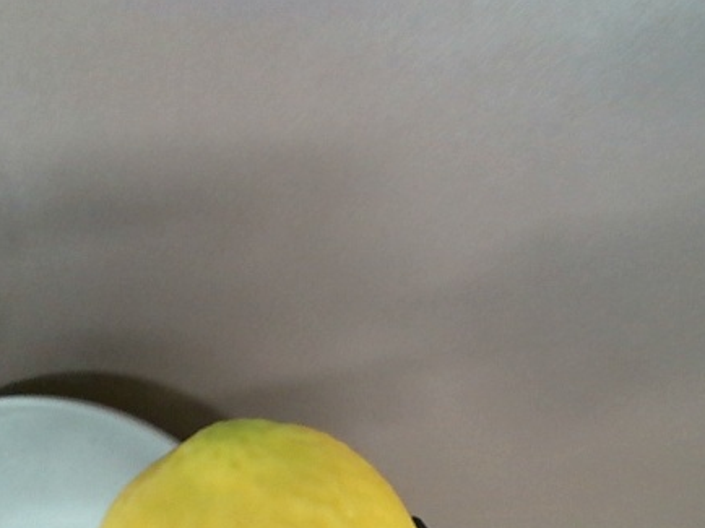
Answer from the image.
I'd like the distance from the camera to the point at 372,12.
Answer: 24.2 centimeters.
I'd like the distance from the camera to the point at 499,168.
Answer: 25.7 centimeters.
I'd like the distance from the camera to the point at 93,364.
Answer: 27.6 centimeters.
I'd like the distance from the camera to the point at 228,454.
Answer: 11.7 centimeters.
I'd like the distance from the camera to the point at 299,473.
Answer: 11.5 centimeters.
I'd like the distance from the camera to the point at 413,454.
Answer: 29.0 centimeters.
